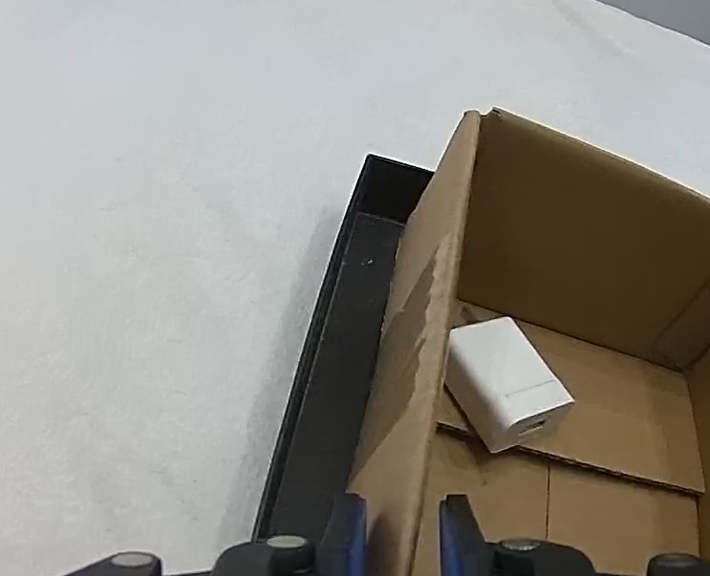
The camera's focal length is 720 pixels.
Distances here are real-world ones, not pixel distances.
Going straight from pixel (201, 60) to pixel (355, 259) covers 19 cm.
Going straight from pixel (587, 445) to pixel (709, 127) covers 37 cm.
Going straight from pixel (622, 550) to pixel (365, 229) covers 19 cm.
